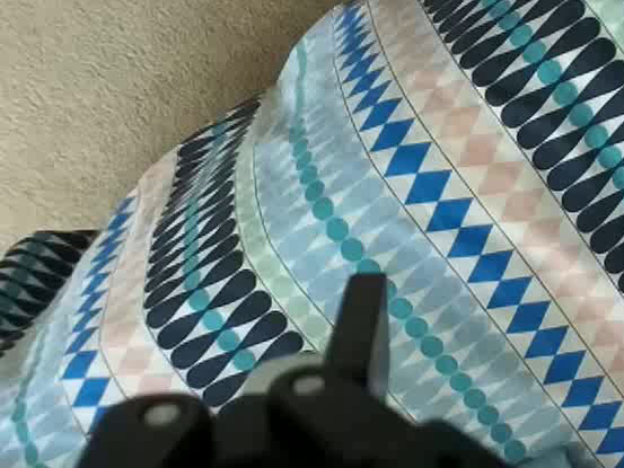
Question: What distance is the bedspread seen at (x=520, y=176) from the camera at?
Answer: From the lens, the bedspread seen at (x=520, y=176) is about 568 mm away.

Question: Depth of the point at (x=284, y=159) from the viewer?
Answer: The distance between the camera and the point at (x=284, y=159) comes out to 649 mm.

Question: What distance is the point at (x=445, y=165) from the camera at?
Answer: The distance between the lens and the point at (x=445, y=165) is 577 mm.

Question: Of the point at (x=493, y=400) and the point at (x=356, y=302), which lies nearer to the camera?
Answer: Depth-wise, of the point at (x=493, y=400) and the point at (x=356, y=302), the nearer is the point at (x=356, y=302).

